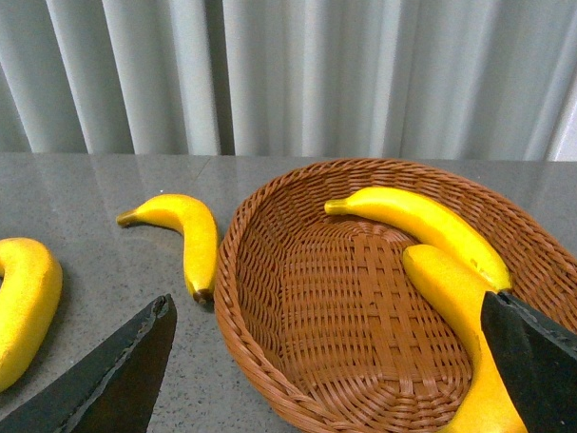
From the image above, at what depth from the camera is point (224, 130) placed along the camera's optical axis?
2.103 ft

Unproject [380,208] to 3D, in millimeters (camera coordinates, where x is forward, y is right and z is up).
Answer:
(396, 96, 8)

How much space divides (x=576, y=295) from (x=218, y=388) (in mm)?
253

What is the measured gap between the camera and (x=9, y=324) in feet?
0.858

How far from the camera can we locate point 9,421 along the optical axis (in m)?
0.060

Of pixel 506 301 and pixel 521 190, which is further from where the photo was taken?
pixel 521 190

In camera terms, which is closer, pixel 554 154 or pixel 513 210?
pixel 513 210

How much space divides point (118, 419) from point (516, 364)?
87 millimetres

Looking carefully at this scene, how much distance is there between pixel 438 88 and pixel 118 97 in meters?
0.528

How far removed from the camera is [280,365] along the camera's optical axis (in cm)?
25.3

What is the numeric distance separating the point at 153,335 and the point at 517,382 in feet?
0.278

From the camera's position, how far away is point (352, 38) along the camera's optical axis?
57.9cm

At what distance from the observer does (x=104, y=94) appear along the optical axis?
619 mm

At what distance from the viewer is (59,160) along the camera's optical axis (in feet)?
2.037

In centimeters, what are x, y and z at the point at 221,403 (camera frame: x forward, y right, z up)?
(24.6, -4.4, -12.3)

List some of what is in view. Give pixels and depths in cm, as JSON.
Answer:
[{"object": "banana basket", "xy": [259, 271], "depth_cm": 31.2}, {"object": "desk", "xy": [78, 185], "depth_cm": 53.8}]

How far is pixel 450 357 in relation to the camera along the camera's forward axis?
0.859 feet
